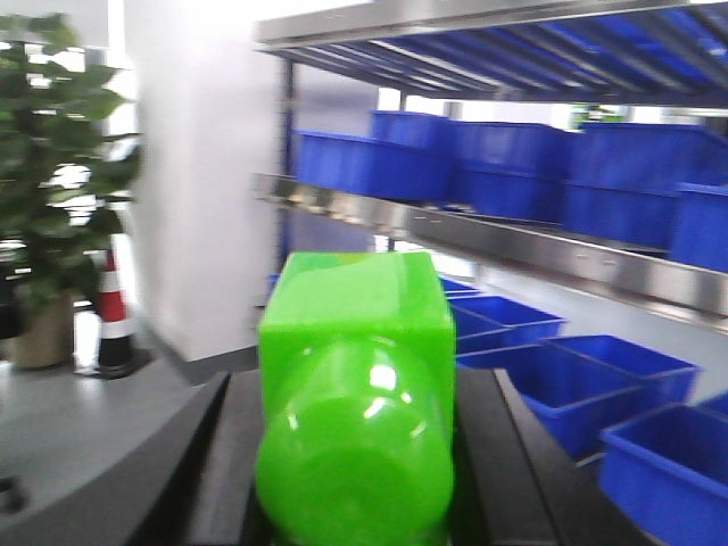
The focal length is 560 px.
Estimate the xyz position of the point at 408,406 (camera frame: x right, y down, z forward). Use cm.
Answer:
(0.9, 2.2, 8.0)

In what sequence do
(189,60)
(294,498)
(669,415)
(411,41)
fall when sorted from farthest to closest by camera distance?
(189,60), (411,41), (669,415), (294,498)

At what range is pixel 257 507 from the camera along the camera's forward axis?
0.084 metres

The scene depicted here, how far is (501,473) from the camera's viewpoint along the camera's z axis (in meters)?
0.082

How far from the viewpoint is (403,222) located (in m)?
1.634

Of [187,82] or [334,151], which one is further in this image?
[187,82]

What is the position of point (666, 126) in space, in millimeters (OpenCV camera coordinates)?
(900, -347, 1630)

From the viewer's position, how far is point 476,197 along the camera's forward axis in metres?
2.090

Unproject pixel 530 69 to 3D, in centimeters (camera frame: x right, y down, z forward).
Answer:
(64.7, -63.6, 203.2)

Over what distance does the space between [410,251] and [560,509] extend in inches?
2.26

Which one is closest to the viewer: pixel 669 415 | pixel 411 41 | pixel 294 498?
pixel 294 498

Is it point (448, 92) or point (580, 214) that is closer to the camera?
point (580, 214)

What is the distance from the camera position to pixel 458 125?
217.6 cm

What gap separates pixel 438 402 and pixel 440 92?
2705mm

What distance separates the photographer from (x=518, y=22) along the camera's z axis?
1.383m

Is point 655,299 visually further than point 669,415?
No

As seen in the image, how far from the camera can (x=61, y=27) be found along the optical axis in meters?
2.822

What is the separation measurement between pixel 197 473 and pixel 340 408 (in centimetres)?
2.7

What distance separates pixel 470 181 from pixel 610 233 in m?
0.575

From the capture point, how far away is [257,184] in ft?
7.301

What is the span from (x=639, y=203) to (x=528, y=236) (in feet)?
1.586

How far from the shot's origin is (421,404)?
81mm

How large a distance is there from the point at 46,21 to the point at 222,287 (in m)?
1.620
